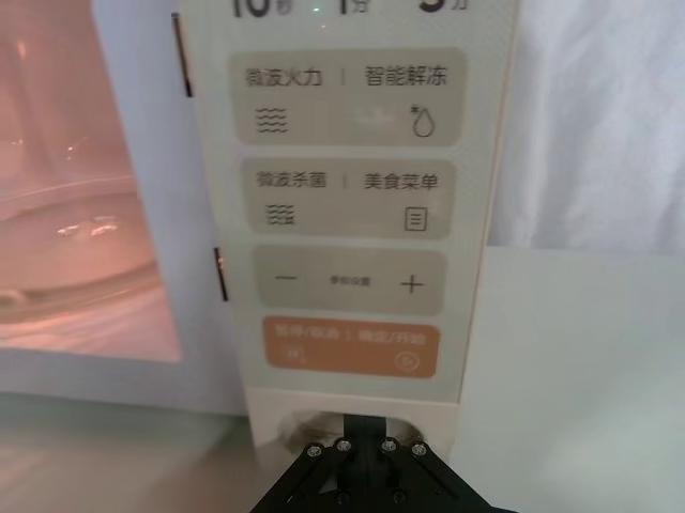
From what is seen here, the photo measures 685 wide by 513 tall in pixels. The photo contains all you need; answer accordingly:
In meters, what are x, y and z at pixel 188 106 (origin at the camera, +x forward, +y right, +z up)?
(0.112, -0.041, 0.041)

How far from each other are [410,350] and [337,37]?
0.312ft

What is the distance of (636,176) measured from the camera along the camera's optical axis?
1.416 ft

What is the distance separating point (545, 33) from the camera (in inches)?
15.19

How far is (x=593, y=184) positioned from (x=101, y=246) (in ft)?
1.521

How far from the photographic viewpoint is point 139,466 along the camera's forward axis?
201 millimetres

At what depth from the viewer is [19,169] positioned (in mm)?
411

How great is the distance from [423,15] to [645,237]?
486 millimetres

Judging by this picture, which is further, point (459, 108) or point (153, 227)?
point (153, 227)

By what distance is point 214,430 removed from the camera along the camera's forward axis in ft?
0.717

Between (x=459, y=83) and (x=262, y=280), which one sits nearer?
(x=459, y=83)

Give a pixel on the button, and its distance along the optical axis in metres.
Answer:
(320, 430), 0.166 metres

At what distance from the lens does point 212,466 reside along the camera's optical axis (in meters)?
0.200

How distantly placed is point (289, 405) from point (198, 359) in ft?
0.177

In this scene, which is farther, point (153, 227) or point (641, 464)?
point (641, 464)

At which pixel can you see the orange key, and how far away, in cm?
(350,347), 14.3 cm

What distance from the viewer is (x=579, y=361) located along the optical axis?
0.261 metres

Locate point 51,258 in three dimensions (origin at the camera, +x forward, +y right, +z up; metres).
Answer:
(0.281, -0.195, 0.001)

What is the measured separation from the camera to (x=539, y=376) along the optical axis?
25.0 cm
